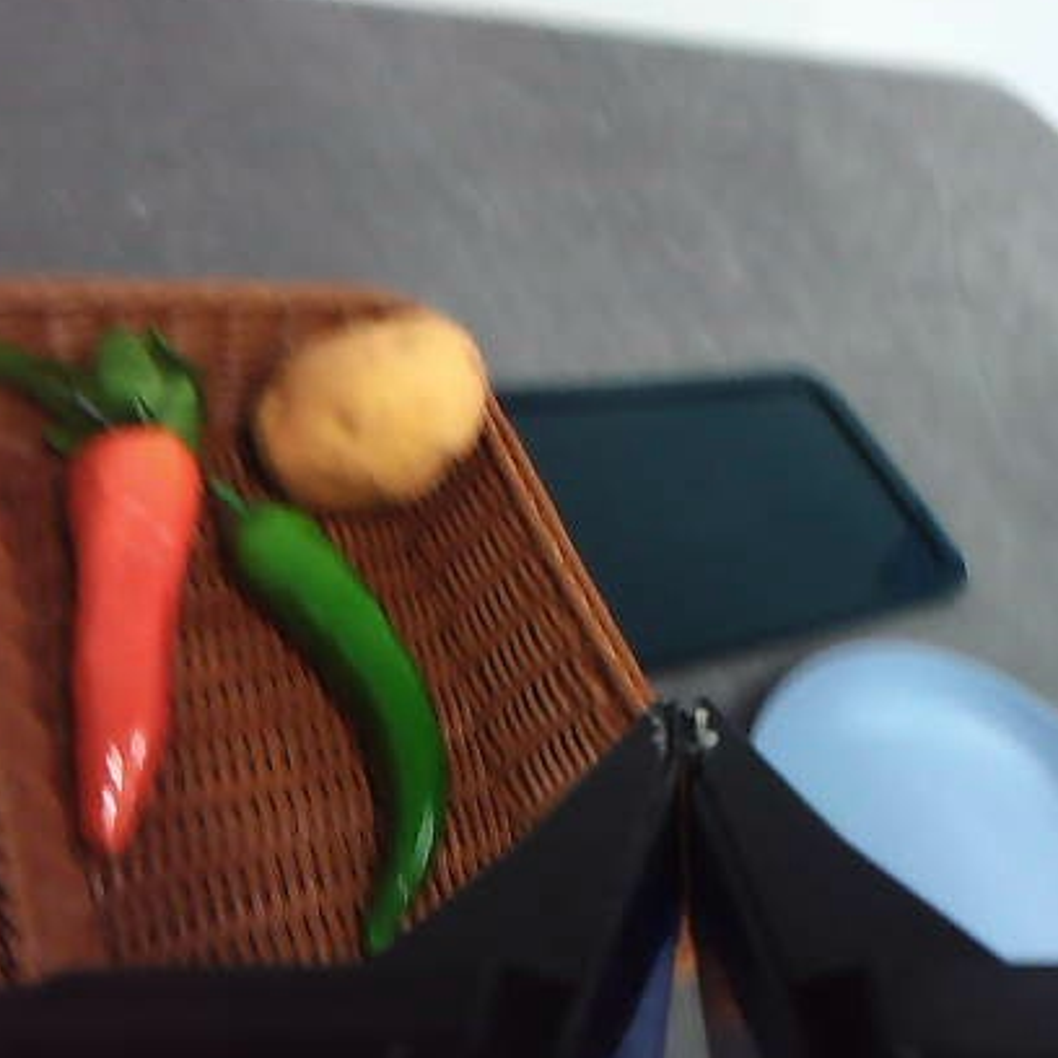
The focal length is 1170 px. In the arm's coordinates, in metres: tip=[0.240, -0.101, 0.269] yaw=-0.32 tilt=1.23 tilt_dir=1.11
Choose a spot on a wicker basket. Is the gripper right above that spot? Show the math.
Wicker basket: pixel (519, 631)
Going straight down, the gripper lands: below the image
Error right in the image: about 0.021 m
Error up in the image: about 0.212 m
Image right, in the arm's axes = (cos(yaw), sin(yaw)) = (cos(-0.32), sin(-0.32)) = (0.949, -0.315)
Image up, in the arm's axes = (-sin(yaw), cos(yaw)) = (0.315, 0.949)
Move = error right * image right + error up * image up = 0.021 * (0.949, -0.315) + 0.212 * (0.315, 0.949) = (0.087, 0.195) m
Goal = tip + move = (0.240, -0.101) + (0.087, 0.195) = (0.327, 0.094) m
Length of the move = sqrt(0.087^2 + 0.195^2) = 0.214 m
Lined up (within 0.02 m)? 0.214 >= 0.02, so no
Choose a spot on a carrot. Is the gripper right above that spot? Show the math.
Carrot: pixel (128, 621)
Going straight down, the gripper lands: below the image
Error right in the image: about -0.100 m
Error up in the image: about 0.174 m
Image right, in the arm's axes = (cos(yaw), sin(yaw)) = (cos(-0.32), sin(-0.32)) = (0.949, -0.315)
Image up, in the arm's axes = (-sin(yaw), cos(yaw)) = (0.315, 0.949)
Move = error right * image right + error up * image up = -0.100 * (0.949, -0.315) + 0.174 * (0.315, 0.949) = (-0.040, 0.197) m
Goal = tip + move = (0.240, -0.101) + (-0.040, 0.197) = (0.200, 0.096) m
Length of the move = sqrt((-0.040)^2 + 0.197^2) = 0.201 m
Lined up (within 0.02 m)? 0.201 >= 0.02, so no
